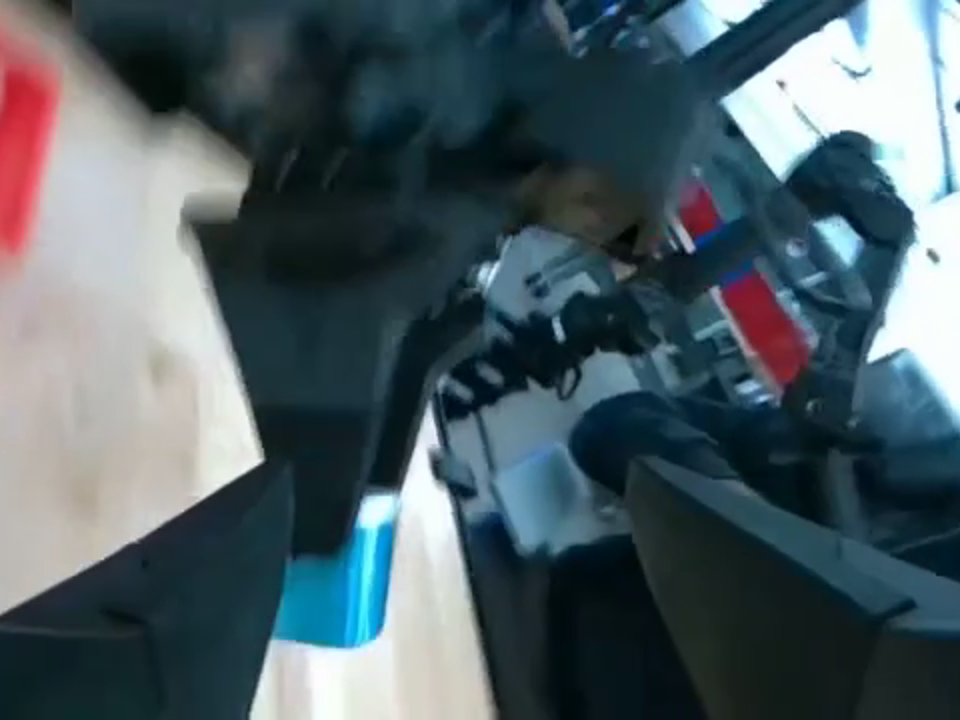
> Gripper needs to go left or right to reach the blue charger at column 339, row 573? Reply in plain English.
To center on the blue charger at column 339, row 573, the arm must translate left.
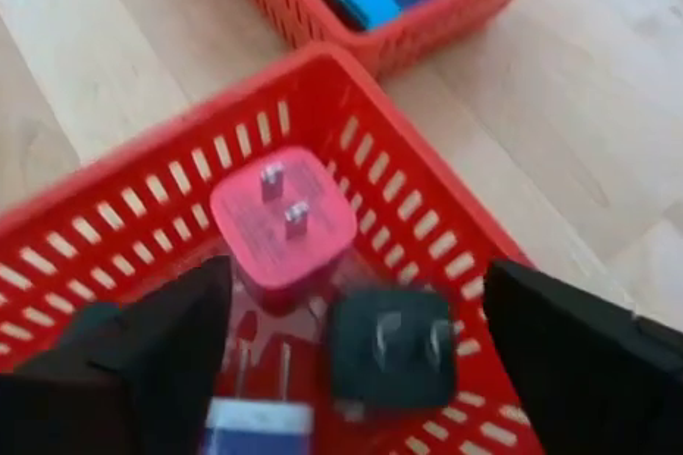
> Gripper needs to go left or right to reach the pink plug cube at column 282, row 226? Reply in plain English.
To center on the pink plug cube at column 282, row 226, the arm must translate left.
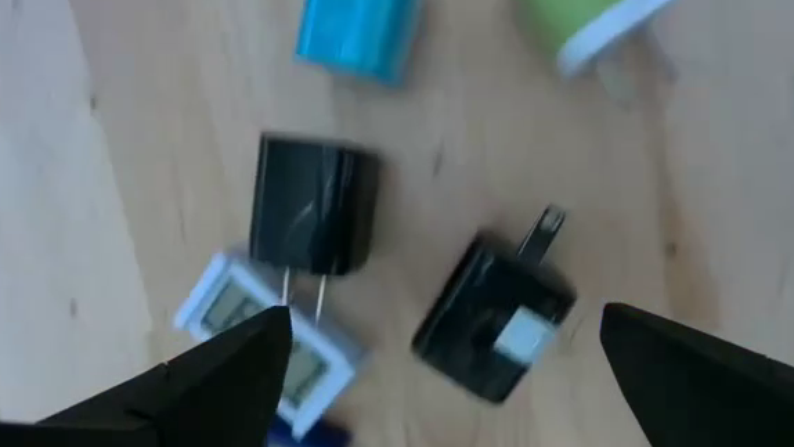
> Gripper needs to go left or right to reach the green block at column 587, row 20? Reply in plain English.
To center on the green block at column 587, row 20, the arm must translate right.
